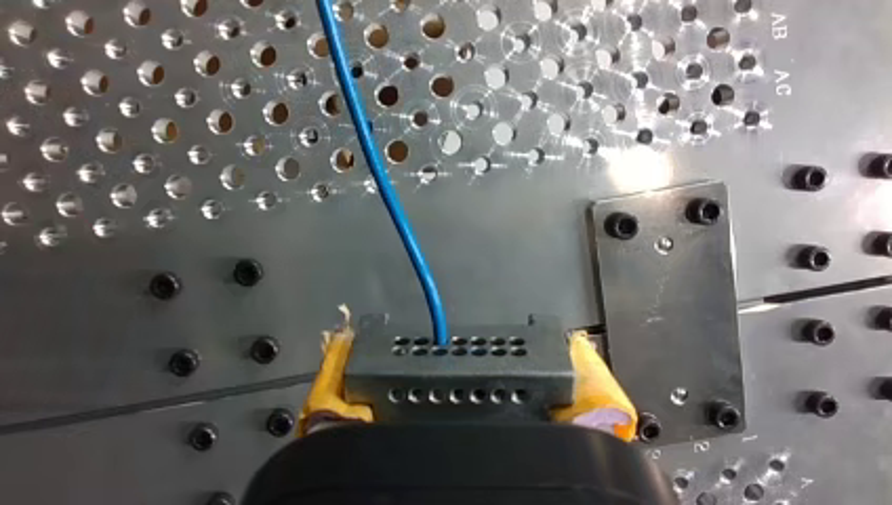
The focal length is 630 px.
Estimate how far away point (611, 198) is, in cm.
23.4
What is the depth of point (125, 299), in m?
0.238
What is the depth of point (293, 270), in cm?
23.8
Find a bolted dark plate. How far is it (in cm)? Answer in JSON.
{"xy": [661, 306], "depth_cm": 24.2}
